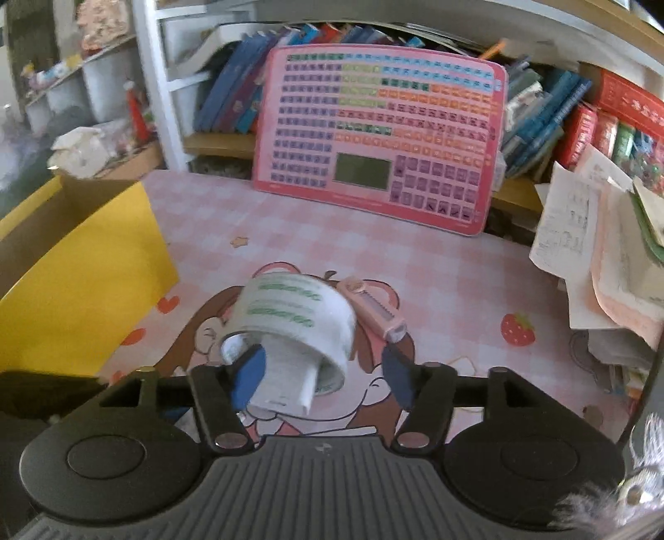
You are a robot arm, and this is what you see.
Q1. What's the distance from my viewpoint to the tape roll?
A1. approx. 6.2 inches

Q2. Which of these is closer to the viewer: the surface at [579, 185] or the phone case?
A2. phone case not visible

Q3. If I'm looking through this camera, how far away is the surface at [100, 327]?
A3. approx. 8.6 inches

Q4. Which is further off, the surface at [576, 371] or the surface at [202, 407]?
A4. the surface at [576, 371]

